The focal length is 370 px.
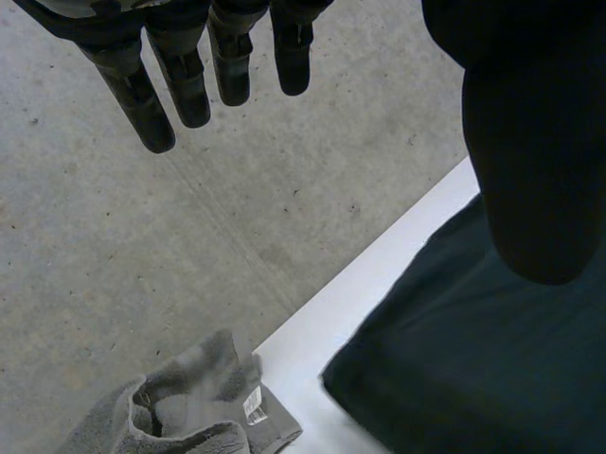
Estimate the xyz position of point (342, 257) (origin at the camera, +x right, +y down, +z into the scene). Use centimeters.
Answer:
(7.2, 5.2, 69.9)

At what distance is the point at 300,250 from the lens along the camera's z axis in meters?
0.673

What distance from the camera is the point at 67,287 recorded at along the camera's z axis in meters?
0.543

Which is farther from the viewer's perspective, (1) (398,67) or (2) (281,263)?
(1) (398,67)

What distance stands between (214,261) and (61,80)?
0.366 metres

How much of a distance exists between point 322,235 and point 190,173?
0.257 m

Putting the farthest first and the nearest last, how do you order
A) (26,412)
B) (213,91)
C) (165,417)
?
(213,91) → (26,412) → (165,417)

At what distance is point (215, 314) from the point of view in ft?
2.005

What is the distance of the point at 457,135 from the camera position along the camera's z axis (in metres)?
0.829

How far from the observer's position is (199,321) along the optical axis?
60.1 centimetres

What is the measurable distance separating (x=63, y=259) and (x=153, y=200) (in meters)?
0.154

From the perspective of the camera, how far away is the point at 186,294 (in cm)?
59.9

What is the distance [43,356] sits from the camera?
52.4 cm

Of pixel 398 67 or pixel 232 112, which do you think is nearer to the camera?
pixel 232 112

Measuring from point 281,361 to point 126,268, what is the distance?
11.08 inches

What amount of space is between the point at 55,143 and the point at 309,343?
480mm

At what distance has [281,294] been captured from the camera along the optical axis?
2.141ft

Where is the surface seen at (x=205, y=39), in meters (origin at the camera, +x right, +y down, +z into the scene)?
(-0.174, -0.339, 0.654)

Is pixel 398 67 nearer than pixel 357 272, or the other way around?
pixel 357 272

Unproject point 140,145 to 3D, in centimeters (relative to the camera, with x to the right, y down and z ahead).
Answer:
(-26.5, -13.8, 60.0)

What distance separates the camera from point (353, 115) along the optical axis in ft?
2.430

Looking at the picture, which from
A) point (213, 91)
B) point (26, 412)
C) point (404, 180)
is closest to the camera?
point (26, 412)

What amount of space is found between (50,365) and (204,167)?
0.371 meters
